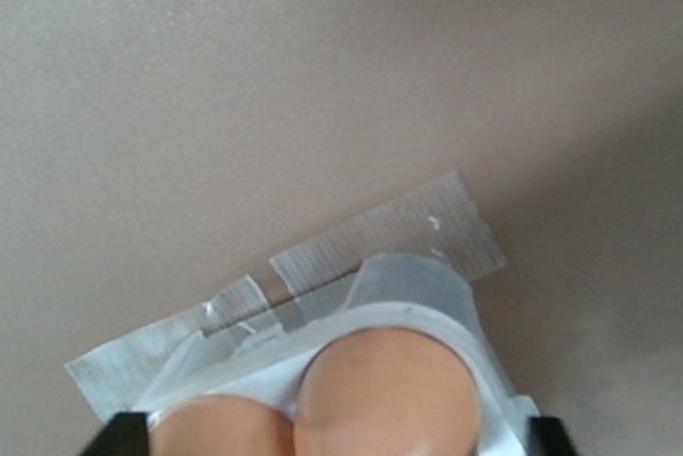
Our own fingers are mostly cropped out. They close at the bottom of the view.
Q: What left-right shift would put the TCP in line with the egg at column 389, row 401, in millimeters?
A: right by 10 millimeters
